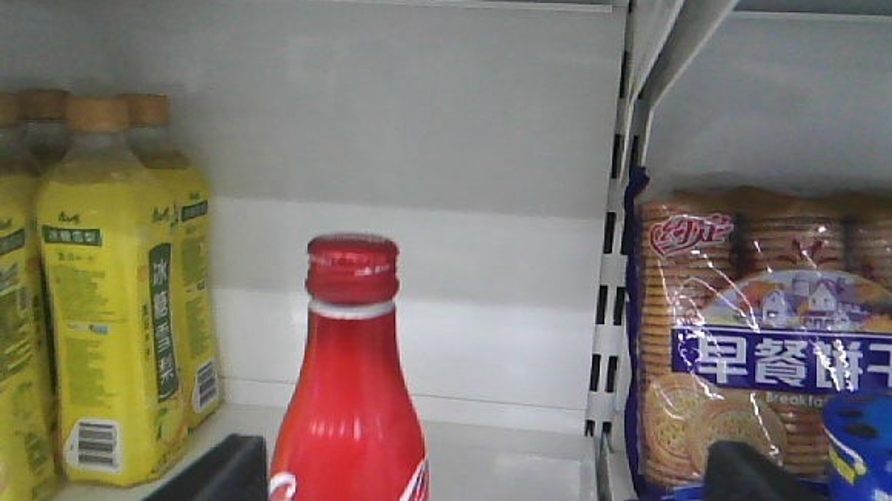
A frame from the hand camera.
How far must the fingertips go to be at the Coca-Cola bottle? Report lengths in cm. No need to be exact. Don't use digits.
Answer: Twelve centimetres.
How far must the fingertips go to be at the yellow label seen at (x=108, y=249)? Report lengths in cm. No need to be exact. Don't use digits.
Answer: Thirty-five centimetres.
